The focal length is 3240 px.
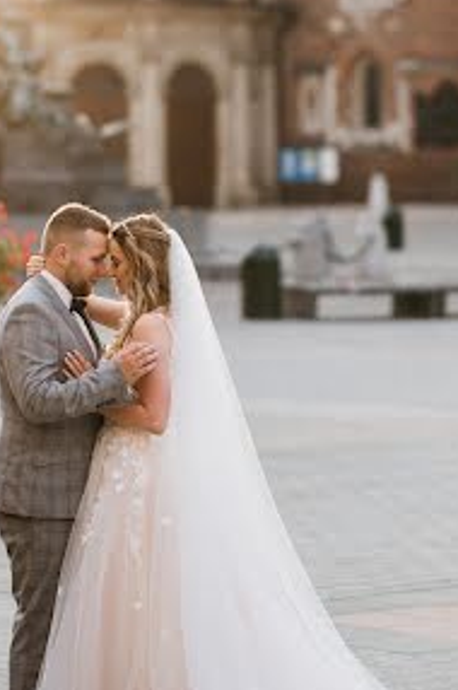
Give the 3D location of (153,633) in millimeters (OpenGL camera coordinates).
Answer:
(-203, -772, -8734)

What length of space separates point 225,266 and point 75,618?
32.3 meters

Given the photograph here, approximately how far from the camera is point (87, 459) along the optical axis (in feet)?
29.8

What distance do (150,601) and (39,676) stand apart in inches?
16.4

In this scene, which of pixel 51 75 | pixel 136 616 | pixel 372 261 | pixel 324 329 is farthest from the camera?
pixel 51 75

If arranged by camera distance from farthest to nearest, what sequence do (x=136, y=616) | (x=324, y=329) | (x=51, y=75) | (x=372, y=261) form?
(x=51, y=75), (x=372, y=261), (x=324, y=329), (x=136, y=616)

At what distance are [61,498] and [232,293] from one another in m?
29.3

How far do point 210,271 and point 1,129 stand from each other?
3407mm

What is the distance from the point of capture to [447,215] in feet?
229

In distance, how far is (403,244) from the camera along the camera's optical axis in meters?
52.1

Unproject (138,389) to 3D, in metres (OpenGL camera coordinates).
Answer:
(-0.25, -0.12, -8.93)

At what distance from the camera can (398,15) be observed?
255ft

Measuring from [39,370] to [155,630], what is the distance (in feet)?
2.66

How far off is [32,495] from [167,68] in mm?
67382

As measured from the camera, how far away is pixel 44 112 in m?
41.8

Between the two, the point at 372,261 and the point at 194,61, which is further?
the point at 194,61

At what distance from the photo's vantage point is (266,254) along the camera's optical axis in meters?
33.6

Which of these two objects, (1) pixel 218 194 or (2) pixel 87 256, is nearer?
(2) pixel 87 256

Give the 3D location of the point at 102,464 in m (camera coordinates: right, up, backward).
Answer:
(-0.35, -0.33, -8.99)

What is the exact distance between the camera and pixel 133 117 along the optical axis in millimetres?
75669

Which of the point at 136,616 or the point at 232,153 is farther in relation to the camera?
the point at 232,153

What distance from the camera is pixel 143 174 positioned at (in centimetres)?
7498

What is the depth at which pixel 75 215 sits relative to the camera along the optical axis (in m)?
9.19
